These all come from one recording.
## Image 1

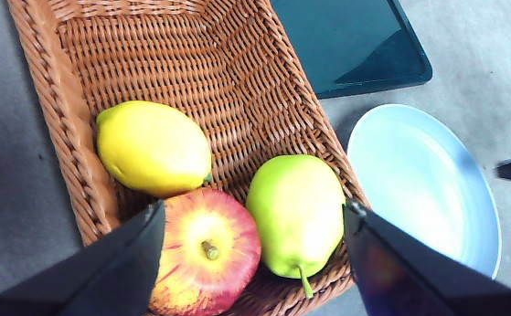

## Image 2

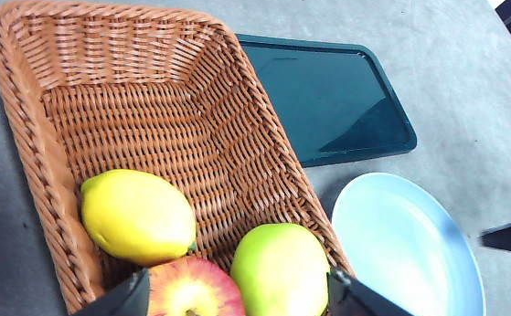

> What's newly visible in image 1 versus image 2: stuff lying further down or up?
Down.
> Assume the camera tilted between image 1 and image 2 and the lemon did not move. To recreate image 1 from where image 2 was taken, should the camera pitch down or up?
Down.
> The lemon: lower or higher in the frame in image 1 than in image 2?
Higher.
